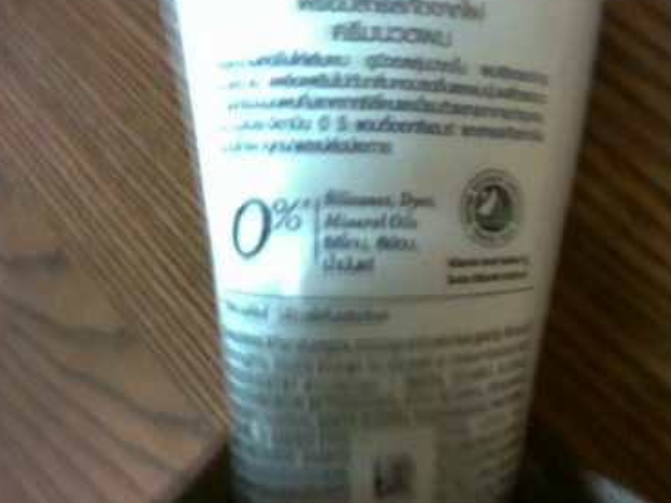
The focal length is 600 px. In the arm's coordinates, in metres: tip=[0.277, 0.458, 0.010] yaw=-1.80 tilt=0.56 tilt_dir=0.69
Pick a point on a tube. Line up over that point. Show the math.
Tube: pixel (384, 4)
Spot straight below the gripper: (426, 387)
Gap right in the picture ≈ 0.015 m (measured in the arm's xy plane; from this camera angle, the point appears left of the landing spot)
Gap up in the picture ≈ 0.058 m
Picture right, in the arm's axes = (cos(yaw), sin(yaw)) = (cos(-1.80), sin(-1.80)) = (-0.227, -0.974)
Picture up, in the arm's axes = (-sin(yaw), cos(yaw)) = (0.974, -0.227)
Move = gap right * picture right + gap up * picture up = 0.015 * (-0.227, -0.974) + 0.058 * (0.974, -0.227) = (0.053, -0.028) m
New position = tip + move = (0.277, 0.458) + (0.053, -0.028) = (0.330, 0.430) m
Distance to move = sqrt(0.053^2 + (-0.028)^2) = 0.060 m
Lined up already (within 0.02 m)? 0.060 >= 0.02, so no
